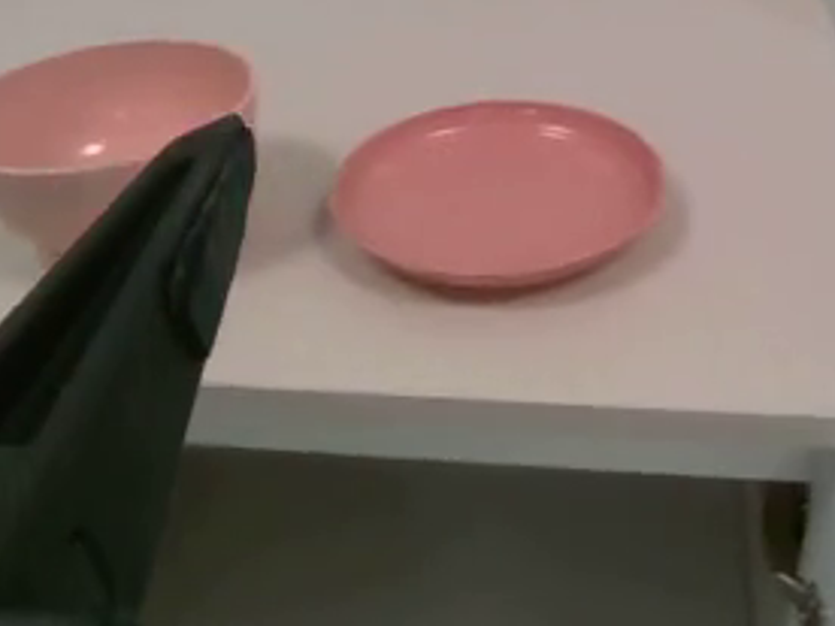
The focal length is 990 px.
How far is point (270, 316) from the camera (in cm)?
44.1
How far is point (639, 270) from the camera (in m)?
0.460
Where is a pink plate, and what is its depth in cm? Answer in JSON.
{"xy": [497, 192], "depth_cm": 52.3}
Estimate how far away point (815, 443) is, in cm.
38.3
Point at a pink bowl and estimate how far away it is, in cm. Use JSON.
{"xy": [68, 122], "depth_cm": 52.4}
